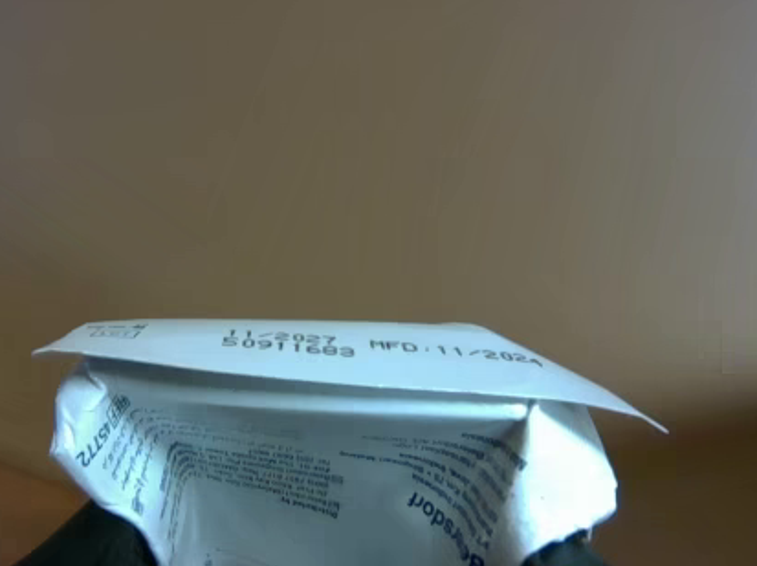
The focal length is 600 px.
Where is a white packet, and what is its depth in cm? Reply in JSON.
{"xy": [310, 451], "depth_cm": 7.5}
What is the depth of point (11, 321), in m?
0.297
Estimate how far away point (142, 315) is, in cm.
30.5
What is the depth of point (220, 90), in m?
0.214
